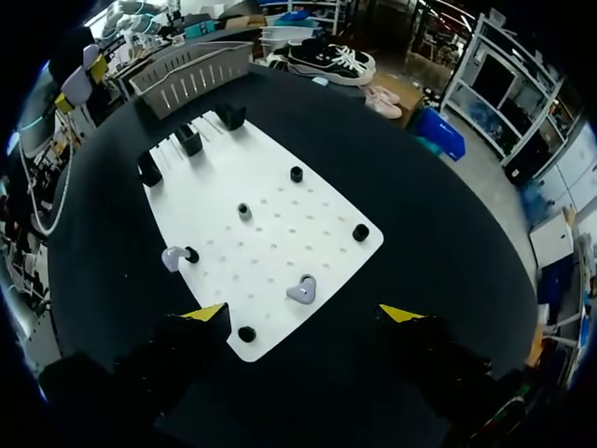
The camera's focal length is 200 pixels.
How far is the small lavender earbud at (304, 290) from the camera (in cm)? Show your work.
Actual size ~ 1.7 cm
Endpoints: (294, 300), (315, 282)
Apparent size = sqrt((315 - 294)**2 + (300 - 282)**2) = 28 px
Depth = focal length * actual size / apparent size = 200 * 1.7 / 28 = 12.1 cm
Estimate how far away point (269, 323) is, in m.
0.14
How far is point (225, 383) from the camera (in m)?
0.12
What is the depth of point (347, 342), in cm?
13.8
